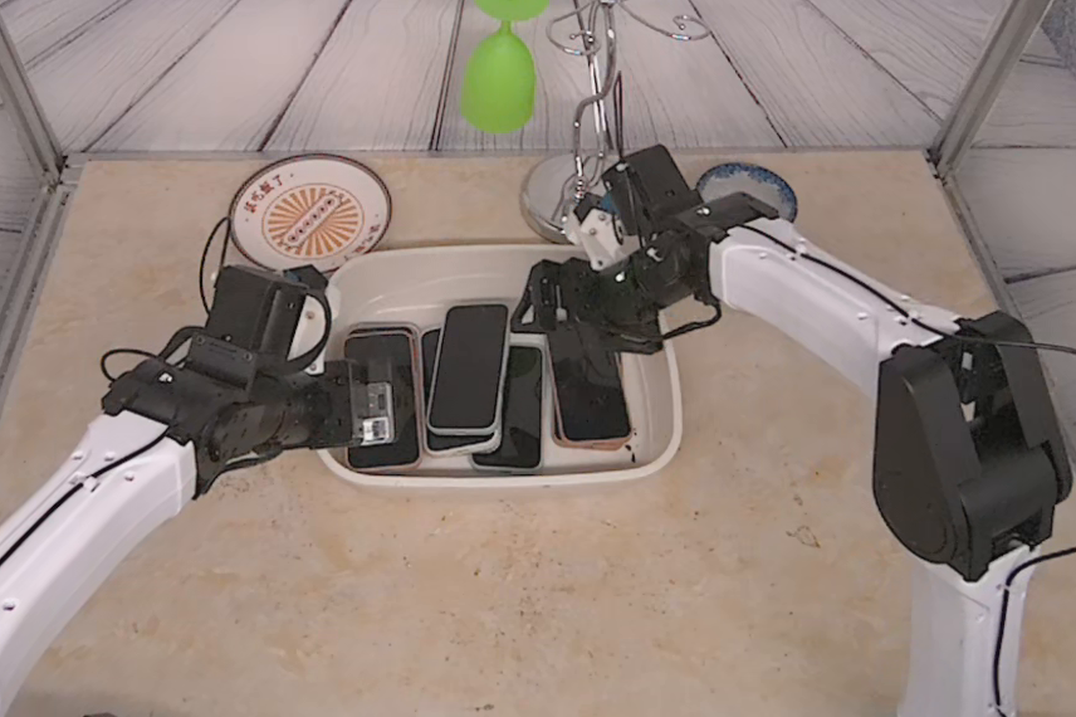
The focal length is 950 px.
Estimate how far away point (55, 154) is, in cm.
125.8
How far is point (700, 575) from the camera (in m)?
0.886
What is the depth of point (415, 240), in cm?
114.4
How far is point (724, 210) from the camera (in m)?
0.735
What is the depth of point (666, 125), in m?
1.244
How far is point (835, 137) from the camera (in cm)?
126.3
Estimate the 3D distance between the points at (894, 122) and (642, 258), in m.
0.620
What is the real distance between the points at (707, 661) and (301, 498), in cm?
40.4
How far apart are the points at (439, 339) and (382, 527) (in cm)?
20.1
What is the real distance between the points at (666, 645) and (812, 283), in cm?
40.3
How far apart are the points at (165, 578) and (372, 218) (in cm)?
46.6
